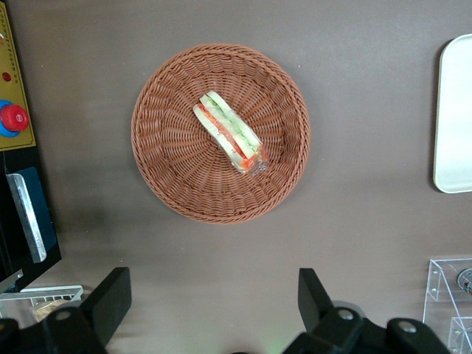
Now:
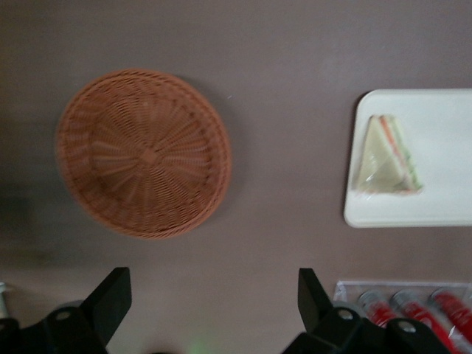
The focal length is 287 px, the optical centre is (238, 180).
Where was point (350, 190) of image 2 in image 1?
[438, 154]
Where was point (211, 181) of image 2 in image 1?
[287, 157]
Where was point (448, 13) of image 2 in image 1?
out of view
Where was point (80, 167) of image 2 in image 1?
[153, 155]
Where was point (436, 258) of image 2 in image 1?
out of view
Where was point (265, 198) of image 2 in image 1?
[343, 172]
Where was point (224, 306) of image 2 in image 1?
hidden
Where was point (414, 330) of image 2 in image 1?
on the gripper
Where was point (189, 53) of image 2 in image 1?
[255, 26]
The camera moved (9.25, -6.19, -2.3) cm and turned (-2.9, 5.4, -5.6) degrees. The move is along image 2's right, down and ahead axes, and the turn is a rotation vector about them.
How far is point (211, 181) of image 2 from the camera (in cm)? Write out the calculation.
Same point in image 1: (287, 157)
Lens distortion: small
Without the rotation = (287, 157) rotated by (2.9, -5.4, 5.6) degrees = (262, 146)
Shift in x = 262 - 211 = 51 px
Pixels from centre = 262 - 238 = 24 px
Depth = (focal length * move right - pixels from centre * move ahead) / shift = (287 * 9.25 - 24 * (-2.3)) / 51 = (2654.75 - (-55.2)) / 51 = 2709.95 / 51 = 53.1 cm
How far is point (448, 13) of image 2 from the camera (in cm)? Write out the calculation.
Same point in image 1: out of view, so can't triangulate
Depth by eye ≈ 46.9 cm
